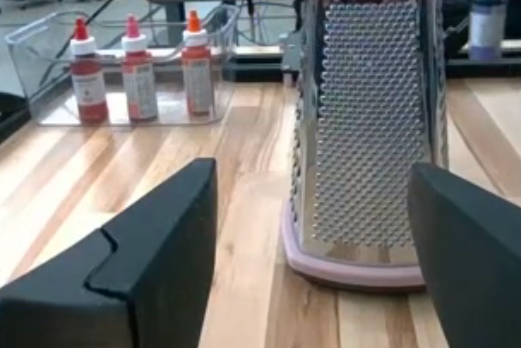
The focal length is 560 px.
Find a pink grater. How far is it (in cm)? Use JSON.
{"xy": [365, 78], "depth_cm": 32.1}
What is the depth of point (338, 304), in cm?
34.9
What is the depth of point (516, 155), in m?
0.530
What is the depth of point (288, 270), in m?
0.383
